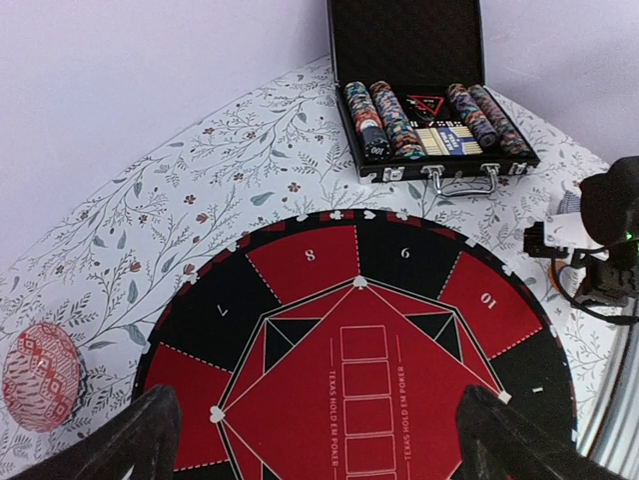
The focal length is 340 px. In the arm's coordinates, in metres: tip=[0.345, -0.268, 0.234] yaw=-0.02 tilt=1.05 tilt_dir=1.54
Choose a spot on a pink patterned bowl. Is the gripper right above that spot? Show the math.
Pink patterned bowl: pixel (41, 377)
Going straight down, the gripper lands at: (315, 432)
Error right in the image: about -0.310 m
Error up in the image: about 0.015 m
Image right, in the arm's axes = (cos(yaw), sin(yaw)) = (cos(-0.02), sin(-0.02)) = (1.000, -0.020)
Image up, in the arm's axes = (-sin(yaw), cos(yaw)) = (0.020, 1.000)
Move = error right * image right + error up * image up = -0.310 * (1.000, -0.020) + 0.015 * (0.020, 1.000) = (-0.310, 0.021) m
New position = tip + move = (0.345, -0.268) + (-0.310, 0.021) = (0.035, -0.247) m
Length of the move = sqrt((-0.310)^2 + 0.021^2) = 0.311 m
Lined up (within 0.02 m)? 0.311 >= 0.02, so no
